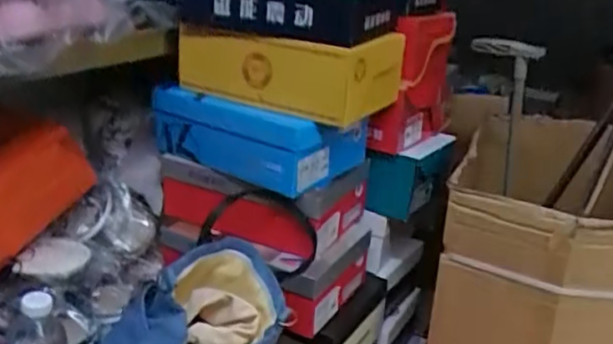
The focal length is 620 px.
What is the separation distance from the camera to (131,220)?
110.4 cm

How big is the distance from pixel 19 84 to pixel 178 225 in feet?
1.159

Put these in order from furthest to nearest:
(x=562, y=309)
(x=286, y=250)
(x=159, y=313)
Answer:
(x=286, y=250) → (x=562, y=309) → (x=159, y=313)

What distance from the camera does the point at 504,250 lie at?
3.007ft

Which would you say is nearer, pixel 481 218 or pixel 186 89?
pixel 481 218

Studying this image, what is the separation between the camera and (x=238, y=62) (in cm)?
100.7

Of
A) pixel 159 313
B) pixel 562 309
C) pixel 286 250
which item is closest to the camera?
pixel 159 313

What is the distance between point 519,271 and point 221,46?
585mm

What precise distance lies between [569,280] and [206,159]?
601mm

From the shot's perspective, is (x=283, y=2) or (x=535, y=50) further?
(x=535, y=50)

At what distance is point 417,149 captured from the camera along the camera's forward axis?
1.072m

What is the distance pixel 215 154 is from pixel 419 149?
35.2cm

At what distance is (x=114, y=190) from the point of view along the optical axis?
1128 mm

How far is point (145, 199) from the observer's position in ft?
3.806

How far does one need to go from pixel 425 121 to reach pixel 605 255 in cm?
47.6

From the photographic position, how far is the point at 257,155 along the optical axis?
989 mm

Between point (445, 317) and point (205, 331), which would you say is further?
point (445, 317)

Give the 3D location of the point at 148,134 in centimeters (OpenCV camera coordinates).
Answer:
(-29.4, -6.9, 114.9)

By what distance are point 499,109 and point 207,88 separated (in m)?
0.697

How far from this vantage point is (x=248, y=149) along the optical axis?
993 millimetres

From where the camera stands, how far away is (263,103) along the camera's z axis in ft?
3.277

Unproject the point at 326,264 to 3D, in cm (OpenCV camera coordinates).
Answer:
(3.2, 14.8, 99.2)

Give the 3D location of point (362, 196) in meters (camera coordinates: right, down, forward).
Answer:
(0.100, 0.044, 1.108)
